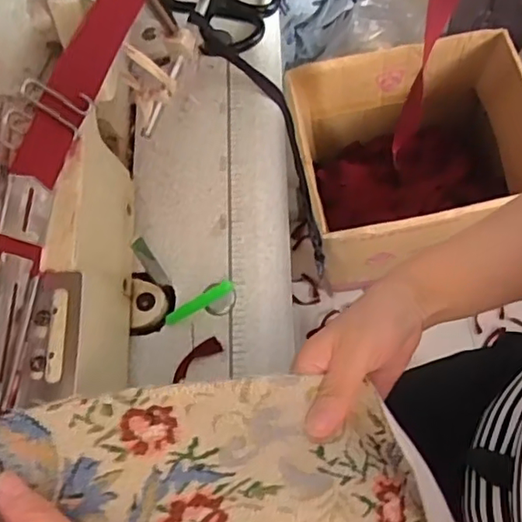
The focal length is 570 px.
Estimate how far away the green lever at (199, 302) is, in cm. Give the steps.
Edges: (164, 323), (233, 282)
Real size ≈ 5.7 cm
Size in the image = √((233 - 164)² + (323 - 282)²) = 80 px
Distance = focal length × real size / size in the image = 570 × 5.7 / 80 = 40.6 cm
